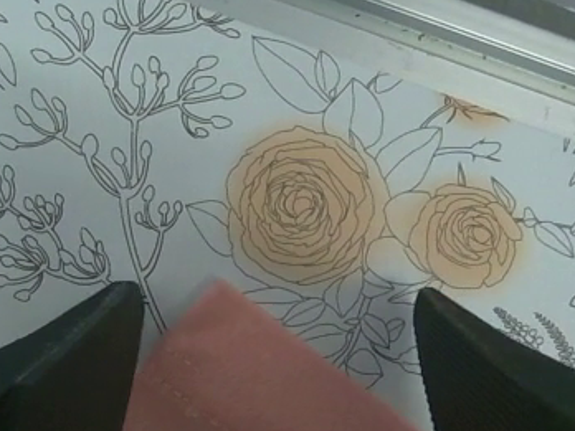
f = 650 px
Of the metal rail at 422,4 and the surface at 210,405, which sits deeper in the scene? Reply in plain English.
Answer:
The more distant is the metal rail at 422,4.
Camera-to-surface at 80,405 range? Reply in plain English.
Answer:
That's 0.105 m.
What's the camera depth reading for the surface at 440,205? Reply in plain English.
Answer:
Estimated at 0.161 m.
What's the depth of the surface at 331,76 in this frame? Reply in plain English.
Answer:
Around 0.163 m.
